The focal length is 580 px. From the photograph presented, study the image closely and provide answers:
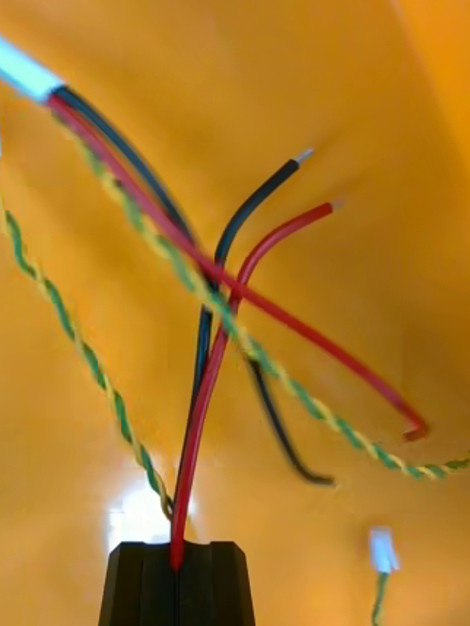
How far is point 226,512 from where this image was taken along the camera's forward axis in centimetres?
12.7

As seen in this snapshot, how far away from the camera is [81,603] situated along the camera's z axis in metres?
0.13

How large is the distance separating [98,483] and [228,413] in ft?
0.10

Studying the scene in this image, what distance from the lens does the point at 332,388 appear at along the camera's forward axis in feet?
0.39

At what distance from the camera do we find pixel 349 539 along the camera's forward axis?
0.14 m

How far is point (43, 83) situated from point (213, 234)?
0.04 m

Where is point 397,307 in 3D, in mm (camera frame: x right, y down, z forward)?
(31, -1, 113)

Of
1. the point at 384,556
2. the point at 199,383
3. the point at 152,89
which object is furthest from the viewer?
the point at 384,556

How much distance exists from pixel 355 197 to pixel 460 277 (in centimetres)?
2.7

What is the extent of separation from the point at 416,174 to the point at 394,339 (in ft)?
0.10

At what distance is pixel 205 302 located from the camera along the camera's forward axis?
0.10 meters

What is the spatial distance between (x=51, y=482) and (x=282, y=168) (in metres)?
0.08

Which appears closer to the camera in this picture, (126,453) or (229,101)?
(229,101)

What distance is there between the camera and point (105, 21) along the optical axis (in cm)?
8.5

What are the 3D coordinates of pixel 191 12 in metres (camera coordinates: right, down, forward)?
(-0.007, -0.047, 0.087)

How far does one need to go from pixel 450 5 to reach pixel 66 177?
68 mm

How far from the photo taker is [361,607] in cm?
14.5

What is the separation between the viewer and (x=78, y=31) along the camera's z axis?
0.09m

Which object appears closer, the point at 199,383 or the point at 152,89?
the point at 152,89

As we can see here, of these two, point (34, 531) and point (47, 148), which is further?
point (34, 531)

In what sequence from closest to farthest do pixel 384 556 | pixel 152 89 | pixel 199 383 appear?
pixel 152 89 → pixel 199 383 → pixel 384 556

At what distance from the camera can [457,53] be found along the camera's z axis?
0.10 m

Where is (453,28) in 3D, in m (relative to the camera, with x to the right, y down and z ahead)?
(0.035, -0.046, 0.093)
